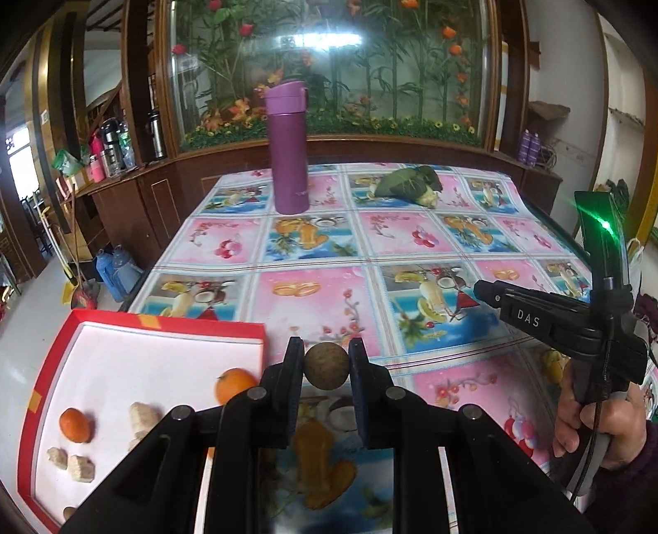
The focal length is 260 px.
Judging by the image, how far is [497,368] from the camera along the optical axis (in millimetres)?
195

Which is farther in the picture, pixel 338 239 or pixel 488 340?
pixel 338 239

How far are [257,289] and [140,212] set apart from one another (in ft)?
4.402

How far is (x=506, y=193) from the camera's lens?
527 mm

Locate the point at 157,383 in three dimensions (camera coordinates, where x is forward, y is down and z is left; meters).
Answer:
(0.174, 0.103, 0.155)

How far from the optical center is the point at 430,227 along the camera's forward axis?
400mm

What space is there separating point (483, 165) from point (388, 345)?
4.779 ft

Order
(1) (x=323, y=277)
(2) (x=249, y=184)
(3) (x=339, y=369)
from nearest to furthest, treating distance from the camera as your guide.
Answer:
(3) (x=339, y=369) → (1) (x=323, y=277) → (2) (x=249, y=184)

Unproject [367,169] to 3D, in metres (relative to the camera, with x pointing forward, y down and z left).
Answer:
(0.552, -0.224, -0.089)

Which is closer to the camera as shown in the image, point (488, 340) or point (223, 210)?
point (488, 340)

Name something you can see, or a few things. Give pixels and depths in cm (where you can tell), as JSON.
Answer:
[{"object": "glass-fronted plant display", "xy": [329, 68]}, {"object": "round brown fruit", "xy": [326, 366], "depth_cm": 10.7}, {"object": "red box", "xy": [47, 366]}]

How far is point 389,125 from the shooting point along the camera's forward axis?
118.4cm

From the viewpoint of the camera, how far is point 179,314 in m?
0.252

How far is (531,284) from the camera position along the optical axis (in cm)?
28.7

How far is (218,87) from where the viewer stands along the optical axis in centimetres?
99.7

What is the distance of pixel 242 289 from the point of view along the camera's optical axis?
0.288m

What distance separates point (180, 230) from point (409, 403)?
43.2 cm

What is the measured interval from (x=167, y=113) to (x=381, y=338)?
147.4cm
